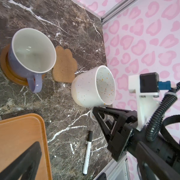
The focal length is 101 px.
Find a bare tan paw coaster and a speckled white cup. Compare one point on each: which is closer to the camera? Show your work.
Bare tan paw coaster: at (66, 65), depth ≈ 36.4 cm
Speckled white cup: at (93, 86), depth ≈ 21.1 cm
Depths: 21.1 < 36.4
Closer to the camera: speckled white cup
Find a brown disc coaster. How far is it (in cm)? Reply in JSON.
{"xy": [9, 70], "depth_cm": 24.5}
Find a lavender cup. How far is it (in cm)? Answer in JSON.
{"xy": [31, 54], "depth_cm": 28.0}
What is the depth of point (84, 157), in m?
0.384
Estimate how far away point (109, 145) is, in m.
0.182
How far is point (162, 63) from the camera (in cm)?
45.6
